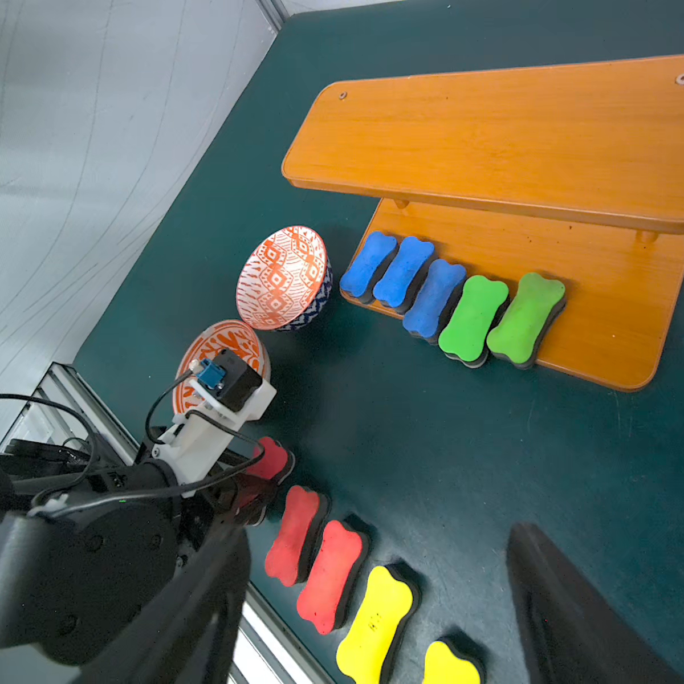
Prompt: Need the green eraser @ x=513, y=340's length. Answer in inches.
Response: 2.9 inches

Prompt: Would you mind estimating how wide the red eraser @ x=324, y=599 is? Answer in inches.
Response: 1.4 inches

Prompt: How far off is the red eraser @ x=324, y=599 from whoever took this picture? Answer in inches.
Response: 12.1 inches

